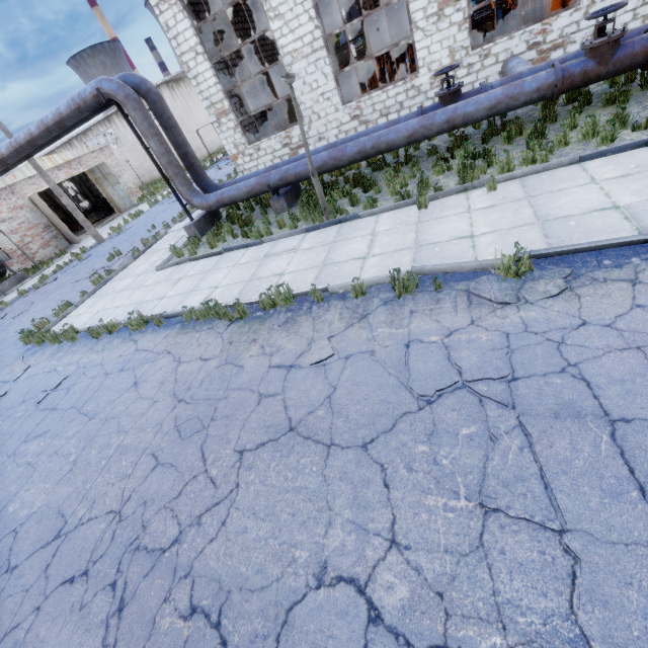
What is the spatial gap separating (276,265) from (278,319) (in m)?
2.33

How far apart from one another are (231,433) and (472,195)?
6597mm

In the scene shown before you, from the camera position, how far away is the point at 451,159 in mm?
8984

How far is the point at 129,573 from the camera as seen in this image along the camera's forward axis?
11.1ft

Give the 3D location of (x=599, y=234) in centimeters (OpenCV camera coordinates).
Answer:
(391, -127, 459)

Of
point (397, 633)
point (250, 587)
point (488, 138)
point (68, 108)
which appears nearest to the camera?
point (397, 633)

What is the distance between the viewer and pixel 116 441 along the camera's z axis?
5.11 m

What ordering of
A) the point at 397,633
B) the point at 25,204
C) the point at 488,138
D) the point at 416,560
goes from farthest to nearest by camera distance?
the point at 25,204 > the point at 488,138 > the point at 416,560 > the point at 397,633

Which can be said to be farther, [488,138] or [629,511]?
[488,138]

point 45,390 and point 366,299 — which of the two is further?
point 45,390

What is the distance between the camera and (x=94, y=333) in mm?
8570

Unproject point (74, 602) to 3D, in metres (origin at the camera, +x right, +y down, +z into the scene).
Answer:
(-2.60, 2.91, 3.38)

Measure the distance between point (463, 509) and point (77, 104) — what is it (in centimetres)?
1455

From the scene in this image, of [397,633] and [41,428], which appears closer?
[397,633]

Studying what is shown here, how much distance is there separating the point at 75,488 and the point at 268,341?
11.3 feet

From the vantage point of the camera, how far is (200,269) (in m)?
9.79

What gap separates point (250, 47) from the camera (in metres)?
16.8

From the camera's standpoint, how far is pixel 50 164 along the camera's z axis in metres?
24.4

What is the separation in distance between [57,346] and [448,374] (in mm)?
10767

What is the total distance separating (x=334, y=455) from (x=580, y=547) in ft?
6.94

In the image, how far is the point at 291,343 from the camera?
529cm

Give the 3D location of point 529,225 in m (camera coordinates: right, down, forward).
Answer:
(3.40, -1.64, 5.38)

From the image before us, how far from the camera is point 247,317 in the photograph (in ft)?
21.5
